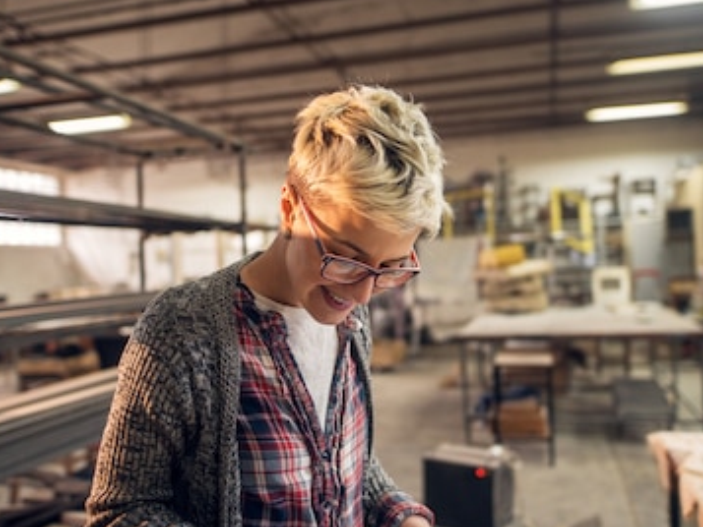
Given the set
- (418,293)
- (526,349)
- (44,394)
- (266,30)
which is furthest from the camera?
(418,293)

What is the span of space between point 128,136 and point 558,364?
901cm

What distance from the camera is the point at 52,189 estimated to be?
44.7 feet

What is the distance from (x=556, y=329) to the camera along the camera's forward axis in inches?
192

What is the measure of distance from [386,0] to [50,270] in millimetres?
9809

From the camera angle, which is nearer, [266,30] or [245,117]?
[266,30]

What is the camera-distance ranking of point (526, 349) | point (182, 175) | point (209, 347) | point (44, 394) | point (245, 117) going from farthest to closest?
point (182, 175) → point (245, 117) → point (526, 349) → point (44, 394) → point (209, 347)

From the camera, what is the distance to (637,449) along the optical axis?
472 centimetres

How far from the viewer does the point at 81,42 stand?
684 cm

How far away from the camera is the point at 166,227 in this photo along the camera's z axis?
3.65m

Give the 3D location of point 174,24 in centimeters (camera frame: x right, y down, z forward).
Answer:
(-186, -250, 638)

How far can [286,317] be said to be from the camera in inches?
40.8

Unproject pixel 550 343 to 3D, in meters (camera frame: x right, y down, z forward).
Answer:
(2.01, 0.81, 6.14)

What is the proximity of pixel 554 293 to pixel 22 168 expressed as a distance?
10753 millimetres

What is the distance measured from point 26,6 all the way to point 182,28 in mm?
1489

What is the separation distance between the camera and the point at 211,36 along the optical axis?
22.4 feet

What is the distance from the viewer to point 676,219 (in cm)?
944

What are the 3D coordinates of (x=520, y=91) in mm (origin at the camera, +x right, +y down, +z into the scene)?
(2492, -2533, 9082)

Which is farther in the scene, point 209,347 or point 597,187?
point 597,187

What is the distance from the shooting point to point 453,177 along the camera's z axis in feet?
36.0

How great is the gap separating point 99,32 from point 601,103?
741cm

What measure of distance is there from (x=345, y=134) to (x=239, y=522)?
61cm

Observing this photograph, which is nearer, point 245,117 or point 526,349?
point 526,349
